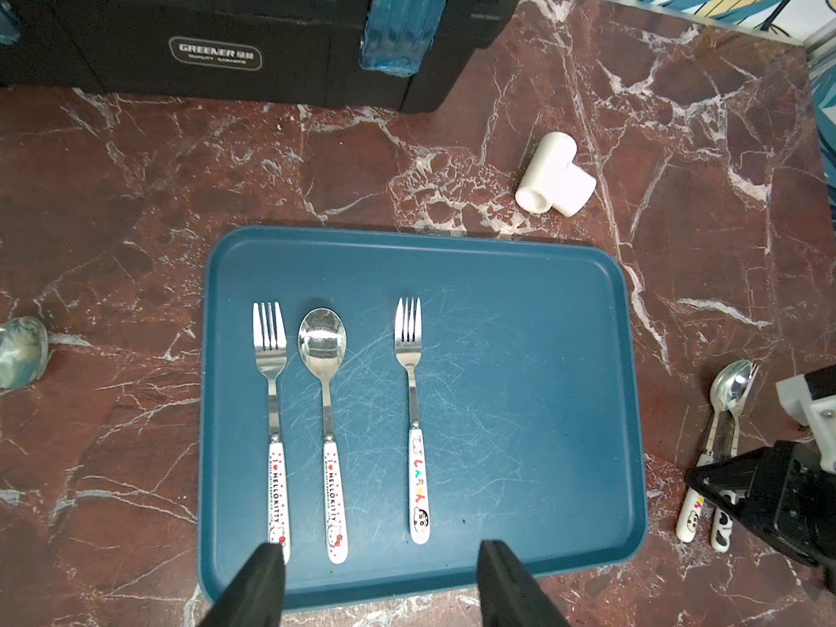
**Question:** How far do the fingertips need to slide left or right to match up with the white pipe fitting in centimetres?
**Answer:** Approximately 16.0 cm right.

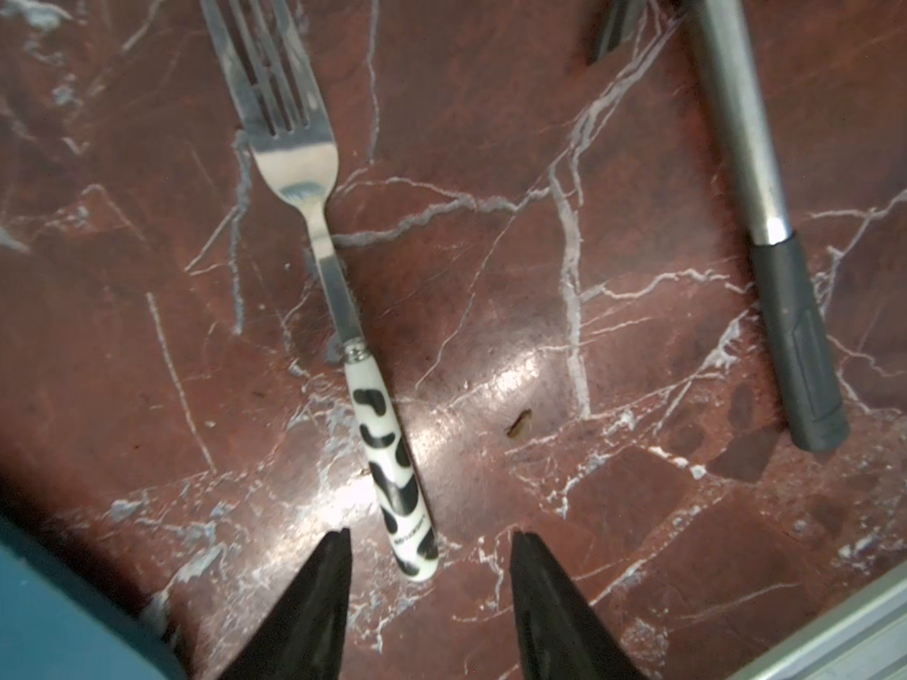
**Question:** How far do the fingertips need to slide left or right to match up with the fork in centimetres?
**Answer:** Approximately 4.5 cm left.

